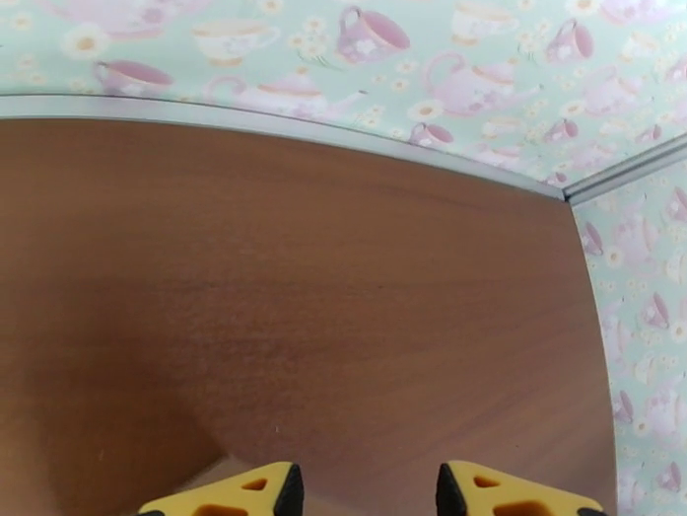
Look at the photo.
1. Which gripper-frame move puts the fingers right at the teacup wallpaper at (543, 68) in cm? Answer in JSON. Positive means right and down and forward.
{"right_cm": 16.6, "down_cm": -9.9, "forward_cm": 33.7}
